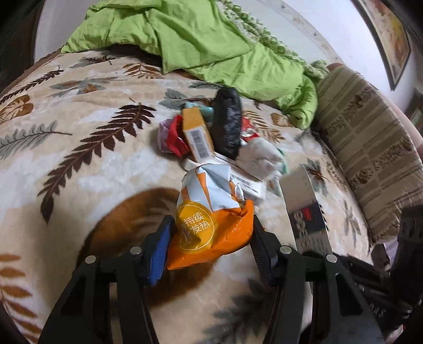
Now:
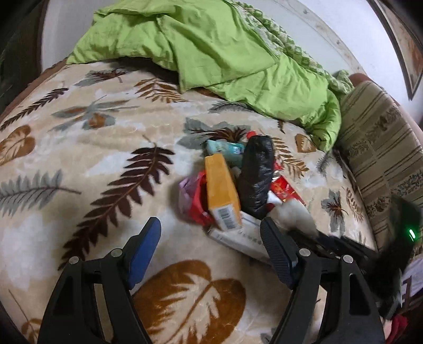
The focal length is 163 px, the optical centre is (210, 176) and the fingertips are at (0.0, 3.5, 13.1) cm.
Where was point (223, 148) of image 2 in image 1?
[199, 107]
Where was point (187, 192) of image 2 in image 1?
[165, 126]
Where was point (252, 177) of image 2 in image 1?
[223, 120]
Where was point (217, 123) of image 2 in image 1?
[195, 95]
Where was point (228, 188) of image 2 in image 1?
[200, 120]
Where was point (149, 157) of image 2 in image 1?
[134, 111]
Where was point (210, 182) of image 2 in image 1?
[185, 120]
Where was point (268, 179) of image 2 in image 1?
[238, 122]
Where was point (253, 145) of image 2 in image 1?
[221, 94]
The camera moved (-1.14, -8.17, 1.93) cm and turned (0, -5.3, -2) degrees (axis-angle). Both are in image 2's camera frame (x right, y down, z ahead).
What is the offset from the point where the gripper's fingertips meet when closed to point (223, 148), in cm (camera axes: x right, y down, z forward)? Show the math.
Same point in image 1: (199, 107)
Lens distortion: too large to triangulate
Estimated depth ≈ 26.2 cm
Right of the camera = (x - centre x) · depth / focal length = (223 - 210) · 26.2 / 163 = 2.1 cm
Down from the camera = (y - centre y) · depth / focal length = (148 - 176) · 26.2 / 163 = -4.5 cm
Offset = (right, down, depth) - fingertips = (2.1, -4.5, 26.2) - (0.0, 3.5, 13.1) = (2.1, -8.0, 13.1) cm
Between the fingers? no
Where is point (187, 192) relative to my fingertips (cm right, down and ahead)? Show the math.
Same point in image 1: (165, 126)
Lens distortion: small
With the camera's turn undone = (165, 126) rotated by (0, 5.3, 2) degrees = (183, 126)
Parallax in y = 126 - 192 = -66 px
Pixels from centre = 126 - 176 = -50 px
Depth = (focal length · move down - pixels from centre · move ahead) / parallax = (163 · (-8.17) - (-50) · 1.93) / (-66) = (-1331.71 - (-96.5)) / (-66) = -1235.21 / (-66) = 18.7 cm
Right of the camera = (x - centre x) · depth / focal length = (187 - 210) · 18.7 / 163 = -2.6 cm
Down from the camera = (y - centre y) · depth / focal length = (192 - 176) · 18.7 / 163 = 1.8 cm
Offset = (right, down, depth) - fingertips = (-2.6, 1.8, 18.7) - (0.0, 3.5, 13.1) = (-2.6, -1.7, 5.6) cm
Between the fingers? no
